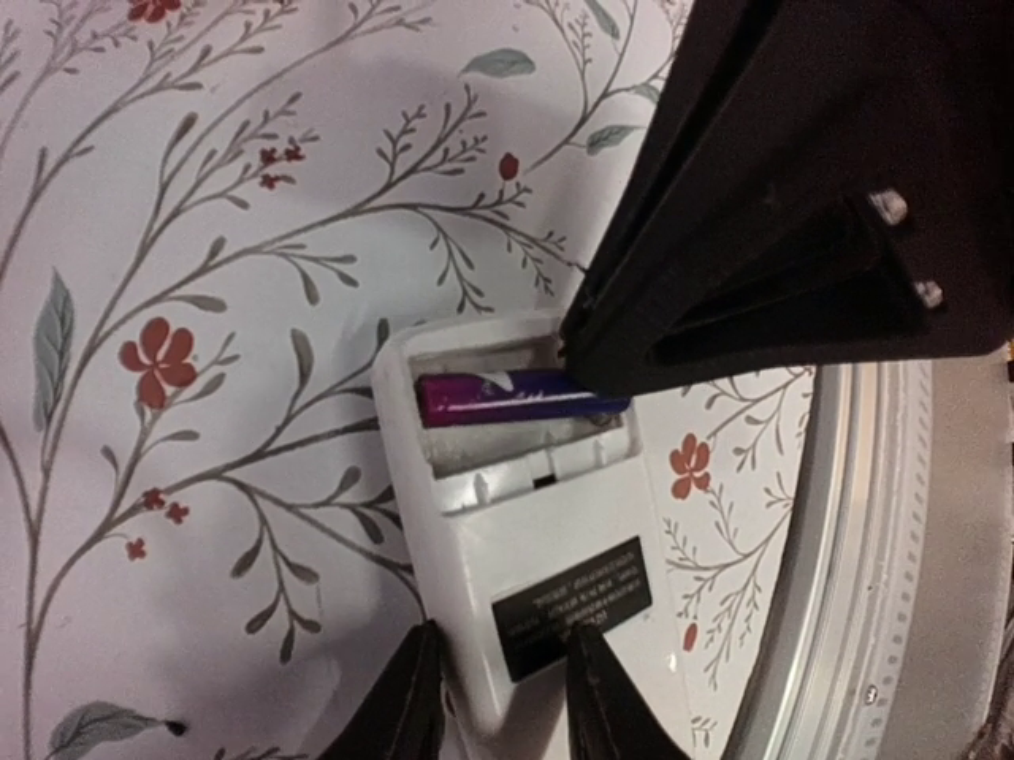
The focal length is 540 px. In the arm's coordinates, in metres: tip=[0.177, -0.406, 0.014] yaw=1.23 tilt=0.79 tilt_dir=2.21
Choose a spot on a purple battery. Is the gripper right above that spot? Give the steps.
Purple battery: pixel (518, 395)
Spot straight below the gripper: (504, 645)
Gap right in the picture ~ 0.002 m
Gap up in the picture ~ 0.048 m
Picture right, in the arm's axes = (cos(yaw), sin(yaw)) = (cos(1.23), sin(1.23)) = (0.334, 0.942)
Picture up, in the arm's axes = (-sin(yaw), cos(yaw)) = (-0.942, 0.334)
Move = gap right * picture right + gap up * picture up = 0.002 * (0.334, 0.942) + 0.048 * (-0.942, 0.334) = (-0.045, 0.018) m
Goal = tip + move = (0.177, -0.406) + (-0.045, 0.018) = (0.132, -0.388) m
Length of the move = sqrt((-0.045)**2 + 0.018**2) = 0.048 m
Lined up (within 0.02 m)? 0.048 >= 0.02, so no
